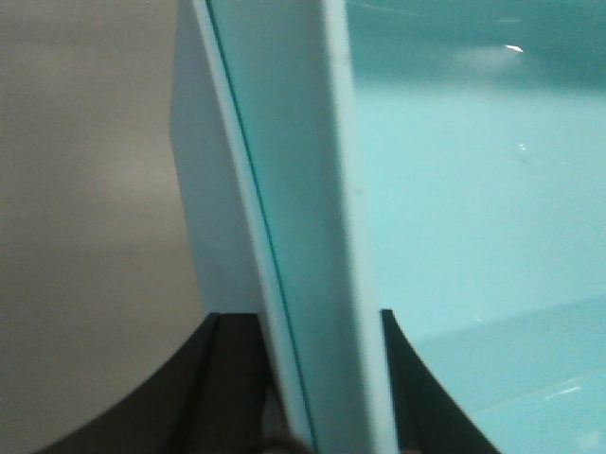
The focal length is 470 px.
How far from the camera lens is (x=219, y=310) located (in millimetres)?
176

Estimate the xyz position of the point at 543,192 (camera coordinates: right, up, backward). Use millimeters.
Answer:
(120, 6, -226)

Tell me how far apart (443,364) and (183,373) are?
15.0cm

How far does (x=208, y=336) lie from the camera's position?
0.313 ft

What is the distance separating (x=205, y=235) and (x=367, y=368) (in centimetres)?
12.0

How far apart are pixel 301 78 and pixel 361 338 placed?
1.72 inches

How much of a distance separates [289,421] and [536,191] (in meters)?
0.183

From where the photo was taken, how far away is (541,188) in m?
0.225

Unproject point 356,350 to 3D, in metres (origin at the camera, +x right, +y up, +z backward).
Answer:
(0.010, -0.023, -0.073)

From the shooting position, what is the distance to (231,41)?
0.106m

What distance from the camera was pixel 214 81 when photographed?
113 mm

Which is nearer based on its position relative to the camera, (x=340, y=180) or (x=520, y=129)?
(x=340, y=180)

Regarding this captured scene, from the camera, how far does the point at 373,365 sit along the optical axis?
0.237ft

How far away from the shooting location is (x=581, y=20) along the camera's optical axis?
0.771 ft

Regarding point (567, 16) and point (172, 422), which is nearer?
point (172, 422)

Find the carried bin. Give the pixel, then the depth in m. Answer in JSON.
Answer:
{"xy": [284, 189], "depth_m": 0.093}

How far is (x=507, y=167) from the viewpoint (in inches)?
8.55

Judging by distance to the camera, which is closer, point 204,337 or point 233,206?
point 204,337
